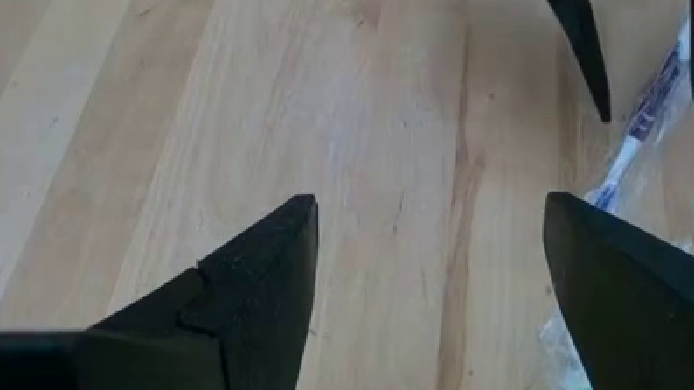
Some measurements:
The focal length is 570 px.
distance from fingertips to the purple handle at x=647, y=126: 194mm
